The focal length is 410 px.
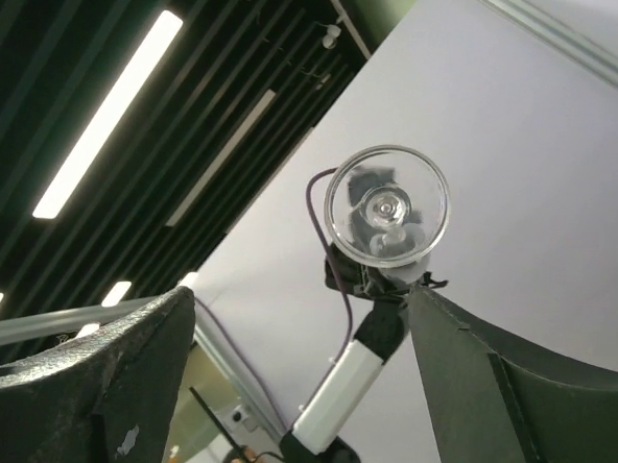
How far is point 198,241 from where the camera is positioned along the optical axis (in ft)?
10.391

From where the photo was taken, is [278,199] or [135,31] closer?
[278,199]

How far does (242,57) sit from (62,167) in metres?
1.036

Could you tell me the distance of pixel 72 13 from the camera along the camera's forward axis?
56.26 inches

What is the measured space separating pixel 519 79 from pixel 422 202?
507 mm

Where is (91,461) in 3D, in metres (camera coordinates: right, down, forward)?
(-0.041, 0.043, 0.076)

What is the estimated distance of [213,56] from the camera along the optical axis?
203.6 cm

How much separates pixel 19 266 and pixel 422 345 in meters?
2.511

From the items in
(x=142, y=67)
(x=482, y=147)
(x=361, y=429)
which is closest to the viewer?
(x=482, y=147)

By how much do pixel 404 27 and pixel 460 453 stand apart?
0.952 m

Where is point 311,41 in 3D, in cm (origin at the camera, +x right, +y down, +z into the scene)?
(1.6, -112.9, 242.4)

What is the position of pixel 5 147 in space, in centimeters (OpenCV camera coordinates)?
(-121.3, -33.6, 163.9)

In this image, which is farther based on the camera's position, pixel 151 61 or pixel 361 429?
pixel 151 61

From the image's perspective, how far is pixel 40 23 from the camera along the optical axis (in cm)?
143.6

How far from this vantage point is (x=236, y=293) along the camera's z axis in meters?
1.046

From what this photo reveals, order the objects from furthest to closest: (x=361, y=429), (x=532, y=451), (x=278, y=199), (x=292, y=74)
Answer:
(x=292, y=74) > (x=278, y=199) > (x=361, y=429) > (x=532, y=451)

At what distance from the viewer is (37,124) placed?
165.7 cm

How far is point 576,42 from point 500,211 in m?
0.327

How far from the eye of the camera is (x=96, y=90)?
5.665ft

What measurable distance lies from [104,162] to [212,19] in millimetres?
862

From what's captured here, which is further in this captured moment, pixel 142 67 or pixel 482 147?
pixel 142 67

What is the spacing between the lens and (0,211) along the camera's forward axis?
1.827 m

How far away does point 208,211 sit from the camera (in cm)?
296.9
